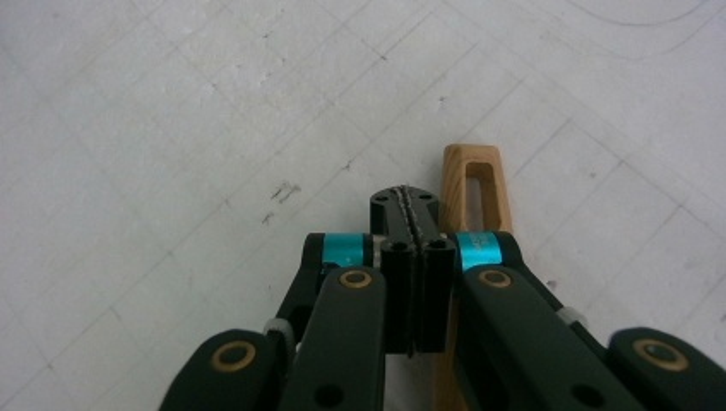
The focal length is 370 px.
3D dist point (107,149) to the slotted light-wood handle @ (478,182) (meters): 0.13
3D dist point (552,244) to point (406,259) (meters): 0.06
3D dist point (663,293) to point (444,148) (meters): 0.07
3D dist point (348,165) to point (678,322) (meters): 0.10
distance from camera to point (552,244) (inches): 4
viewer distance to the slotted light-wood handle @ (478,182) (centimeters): 11
